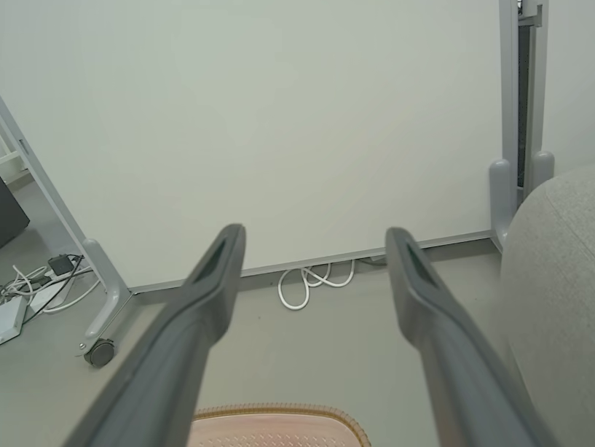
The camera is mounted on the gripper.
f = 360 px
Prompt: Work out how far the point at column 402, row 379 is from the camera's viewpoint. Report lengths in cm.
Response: 61.9

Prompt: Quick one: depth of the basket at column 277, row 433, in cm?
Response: 48.4

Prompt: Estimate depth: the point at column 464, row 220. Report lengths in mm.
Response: 761

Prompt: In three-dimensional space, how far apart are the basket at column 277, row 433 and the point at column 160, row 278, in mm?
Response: 596

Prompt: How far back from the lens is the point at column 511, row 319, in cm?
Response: 45.2

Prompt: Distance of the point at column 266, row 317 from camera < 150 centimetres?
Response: Yes

